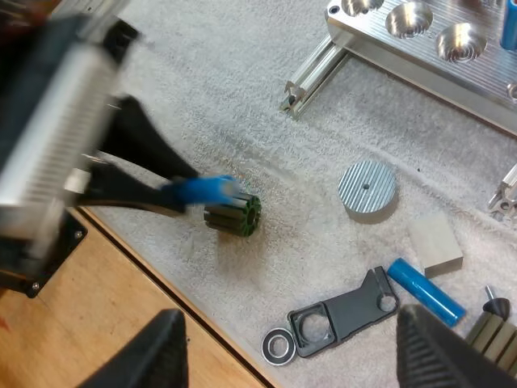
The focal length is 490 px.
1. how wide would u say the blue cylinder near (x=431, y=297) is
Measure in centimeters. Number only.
1.7
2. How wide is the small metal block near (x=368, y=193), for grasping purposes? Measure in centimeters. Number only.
4.9
